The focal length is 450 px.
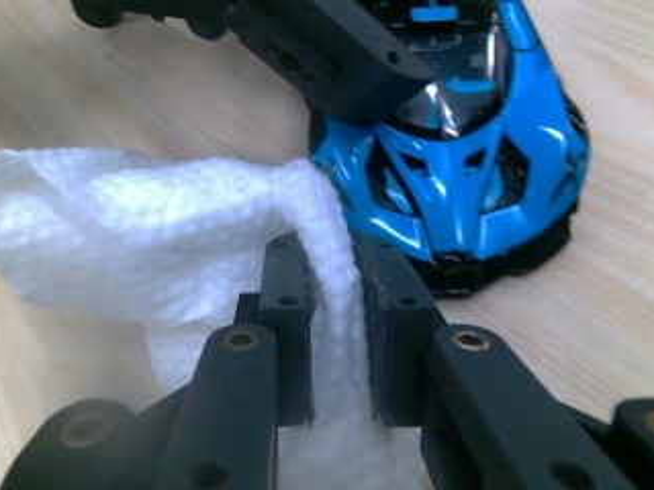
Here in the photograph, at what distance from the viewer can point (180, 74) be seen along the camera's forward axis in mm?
163

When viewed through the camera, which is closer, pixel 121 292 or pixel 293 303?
pixel 293 303

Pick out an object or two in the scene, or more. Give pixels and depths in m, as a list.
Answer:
- white wipe (123, 227): 0.089 m

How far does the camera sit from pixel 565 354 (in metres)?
0.108

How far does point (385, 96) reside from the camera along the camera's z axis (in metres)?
0.099

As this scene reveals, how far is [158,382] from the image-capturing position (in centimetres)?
9.6

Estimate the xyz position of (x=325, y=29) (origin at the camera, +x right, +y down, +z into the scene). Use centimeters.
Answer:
(0.0, -4.3, 8.8)

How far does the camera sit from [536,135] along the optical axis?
0.109 m

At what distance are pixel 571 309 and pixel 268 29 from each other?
0.096 m

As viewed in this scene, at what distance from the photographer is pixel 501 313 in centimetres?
11.3

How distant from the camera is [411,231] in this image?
0.105m

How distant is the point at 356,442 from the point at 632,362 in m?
0.071

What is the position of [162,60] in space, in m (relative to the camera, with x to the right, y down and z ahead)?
(-0.064, -0.072, 0.168)

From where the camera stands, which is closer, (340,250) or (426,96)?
(340,250)

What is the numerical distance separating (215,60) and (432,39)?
87 mm

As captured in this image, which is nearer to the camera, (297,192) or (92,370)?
(297,192)

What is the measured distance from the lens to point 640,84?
0.481 ft
